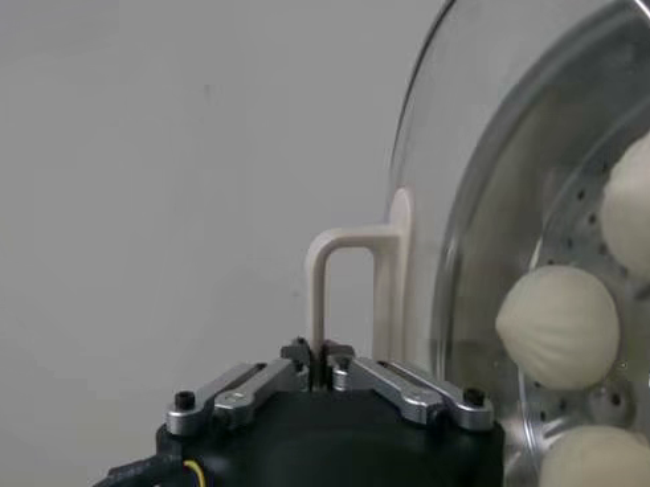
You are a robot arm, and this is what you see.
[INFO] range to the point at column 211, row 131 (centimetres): 50
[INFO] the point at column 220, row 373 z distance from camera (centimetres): 54
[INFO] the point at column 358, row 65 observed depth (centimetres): 51
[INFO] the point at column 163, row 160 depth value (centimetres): 50
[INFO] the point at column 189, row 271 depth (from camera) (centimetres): 52
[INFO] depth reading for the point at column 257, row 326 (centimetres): 54
